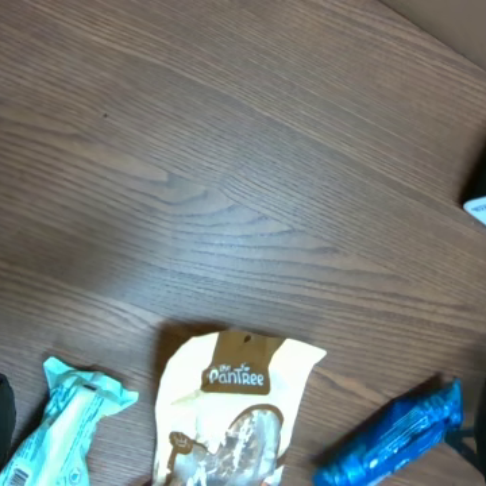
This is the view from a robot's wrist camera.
<question>Were the green packet at pixel x=91, y=397 swapped with the blue packet at pixel x=396, y=439, would the green packet at pixel x=91, y=397 move toward the left side of the frame?</question>
<answer>no</answer>
<question>If the blue packet at pixel x=396, y=439 were turned to face away from the green packet at pixel x=91, y=397, which way would it face in the image, right or left?</question>
<answer>right</answer>
